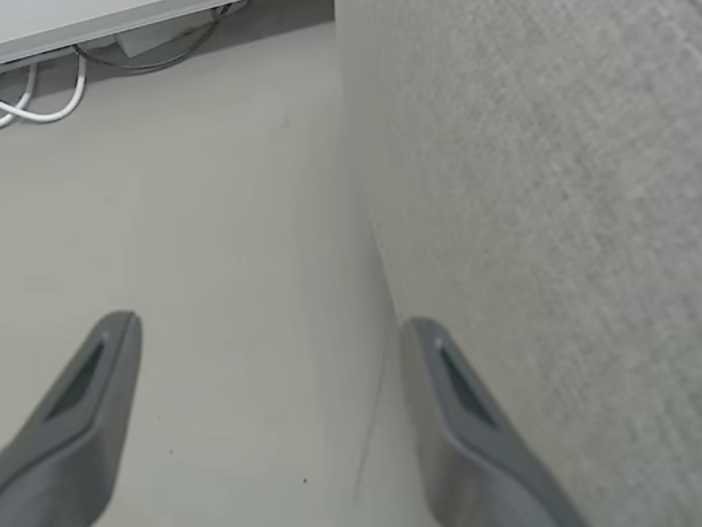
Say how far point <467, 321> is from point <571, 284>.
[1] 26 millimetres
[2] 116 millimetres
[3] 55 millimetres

3

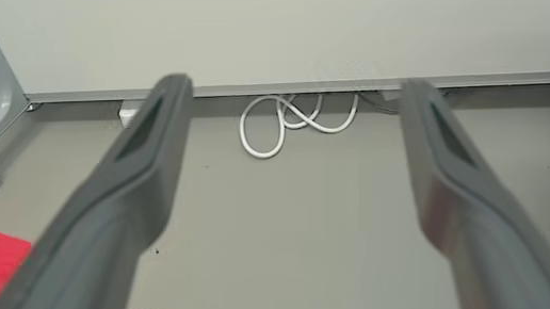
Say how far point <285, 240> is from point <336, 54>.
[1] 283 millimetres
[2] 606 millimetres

1

